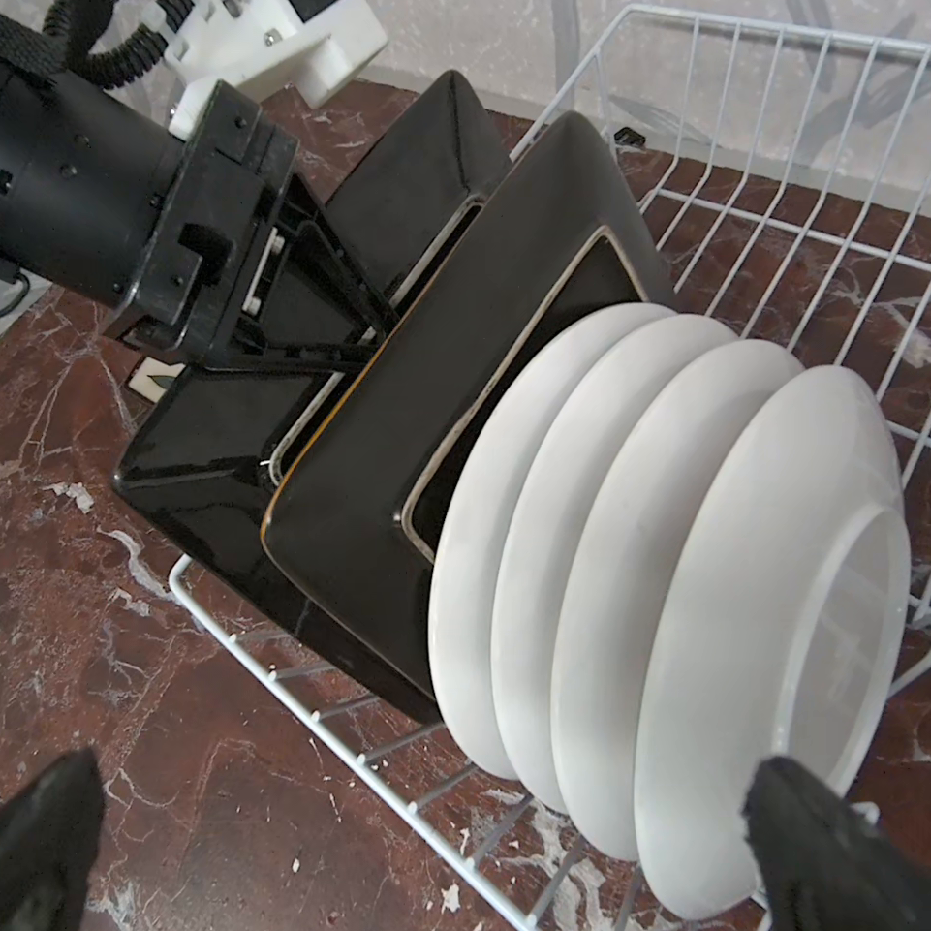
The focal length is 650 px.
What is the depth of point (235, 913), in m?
0.34
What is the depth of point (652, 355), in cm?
23.3
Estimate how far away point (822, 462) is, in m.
0.21
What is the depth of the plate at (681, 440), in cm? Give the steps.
Real size ~ 16.0 cm
Edge pixels: (569, 813), (727, 345)
Apparent size = sqrt((727 - 569)**2 + (813 - 345)**2) = 494 px
Depth = focal length * real size / apparent size = 650 * 16.0 / 494 = 21.1 cm
